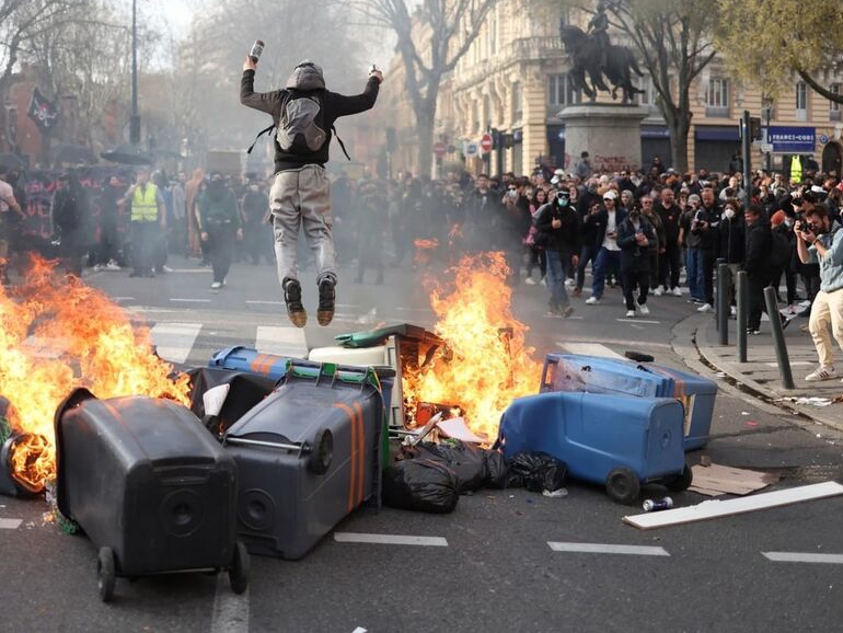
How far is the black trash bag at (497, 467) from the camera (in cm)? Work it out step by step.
Endpoints: (495, 449), (495, 489)
Real size: about 23.5 cm
Apparent size = 489 - 449 = 40 px
Focal length: about 1160 px
Distance = focal length * real size / apparent size = 1160 * 23.5 / 40 = 681.5 cm
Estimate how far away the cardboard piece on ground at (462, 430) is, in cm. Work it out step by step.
Endpoints: (437, 425), (487, 440)
Real size: about 33.4 cm
Apparent size = sqrt((487 - 437)^2 + (440 - 425)^2) = 52 px
Distance = focal length * real size / apparent size = 1160 * 33.4 / 52 = 745.1 cm
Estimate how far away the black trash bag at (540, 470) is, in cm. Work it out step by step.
Endpoints: (506, 465), (567, 478)
Real size: about 36.5 cm
Apparent size = sqrt((567 - 506)^2 + (478 - 465)^2) = 62 px
Distance = focal length * real size / apparent size = 1160 * 36.5 / 62 = 682.9 cm
